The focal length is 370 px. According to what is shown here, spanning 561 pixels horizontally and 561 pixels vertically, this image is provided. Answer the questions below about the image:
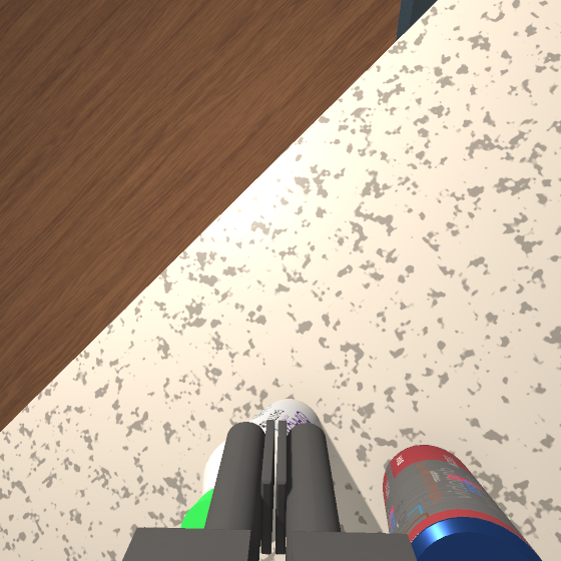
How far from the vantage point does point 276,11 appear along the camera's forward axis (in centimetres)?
144.1

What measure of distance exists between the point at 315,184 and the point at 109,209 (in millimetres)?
1361

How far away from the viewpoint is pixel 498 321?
0.925 ft

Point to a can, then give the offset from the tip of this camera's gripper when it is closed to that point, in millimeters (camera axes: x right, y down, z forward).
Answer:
(447, 510), offset (81, 61, 69)

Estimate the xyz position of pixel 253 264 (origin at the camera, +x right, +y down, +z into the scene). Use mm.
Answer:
(-24, -14, 329)

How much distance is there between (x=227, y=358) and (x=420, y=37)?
0.332 meters

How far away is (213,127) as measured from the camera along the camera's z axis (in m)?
1.425

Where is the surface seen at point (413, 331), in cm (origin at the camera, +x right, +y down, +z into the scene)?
(10.6, 4.0, 29.4)

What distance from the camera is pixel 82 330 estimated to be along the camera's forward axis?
4.648ft

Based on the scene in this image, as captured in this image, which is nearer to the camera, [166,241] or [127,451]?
[127,451]

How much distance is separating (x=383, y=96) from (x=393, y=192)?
0.296 feet

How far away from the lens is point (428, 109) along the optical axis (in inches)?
12.47

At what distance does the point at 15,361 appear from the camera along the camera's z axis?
57.45 inches

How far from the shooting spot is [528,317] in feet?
0.913

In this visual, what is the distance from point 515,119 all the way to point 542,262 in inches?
4.73

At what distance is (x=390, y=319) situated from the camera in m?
0.299

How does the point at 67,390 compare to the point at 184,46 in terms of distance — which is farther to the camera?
the point at 184,46

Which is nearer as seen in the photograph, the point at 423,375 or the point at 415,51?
the point at 423,375
